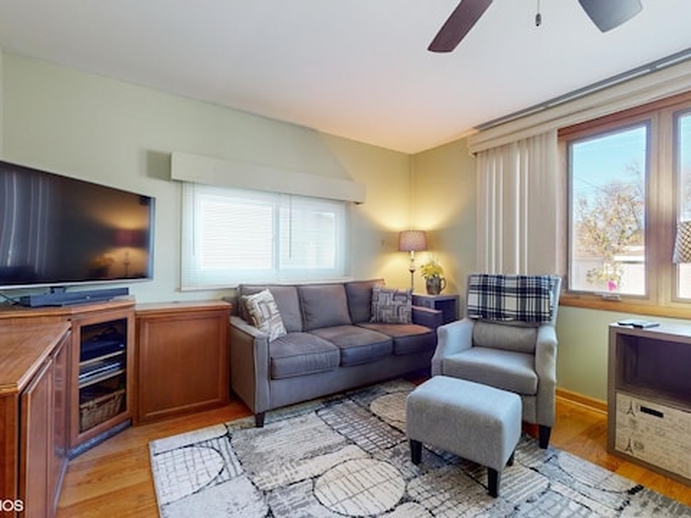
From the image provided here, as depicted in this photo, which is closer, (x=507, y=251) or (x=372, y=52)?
(x=372, y=52)

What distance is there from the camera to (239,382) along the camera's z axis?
8.67 feet

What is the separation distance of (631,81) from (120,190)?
3.60 metres

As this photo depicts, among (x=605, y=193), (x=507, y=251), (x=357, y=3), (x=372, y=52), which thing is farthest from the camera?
(x=507, y=251)

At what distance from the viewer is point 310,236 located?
12.1ft

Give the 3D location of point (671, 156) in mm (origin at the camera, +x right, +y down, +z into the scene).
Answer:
(2224, -700, 2296)

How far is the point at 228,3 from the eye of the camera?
1867 millimetres

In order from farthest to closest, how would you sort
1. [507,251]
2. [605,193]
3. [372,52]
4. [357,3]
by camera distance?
[507,251], [605,193], [372,52], [357,3]

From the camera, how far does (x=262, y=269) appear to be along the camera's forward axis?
3406 millimetres

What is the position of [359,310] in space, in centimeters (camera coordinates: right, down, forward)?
(15, 51, 357)

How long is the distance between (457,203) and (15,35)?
3584mm

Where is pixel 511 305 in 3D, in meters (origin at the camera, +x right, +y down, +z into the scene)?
(1.28, 0.36, 2.66)

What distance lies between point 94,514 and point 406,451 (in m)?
1.53

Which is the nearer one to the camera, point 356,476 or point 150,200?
point 356,476

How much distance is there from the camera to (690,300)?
2.20 metres

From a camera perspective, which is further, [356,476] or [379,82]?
[379,82]

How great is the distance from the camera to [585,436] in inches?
87.8

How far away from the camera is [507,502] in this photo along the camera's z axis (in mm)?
1629

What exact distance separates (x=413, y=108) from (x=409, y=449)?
2.62m

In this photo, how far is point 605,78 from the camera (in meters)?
2.42

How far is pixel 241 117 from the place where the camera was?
10.7 feet

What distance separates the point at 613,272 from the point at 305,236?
268 centimetres

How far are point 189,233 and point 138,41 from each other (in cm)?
137
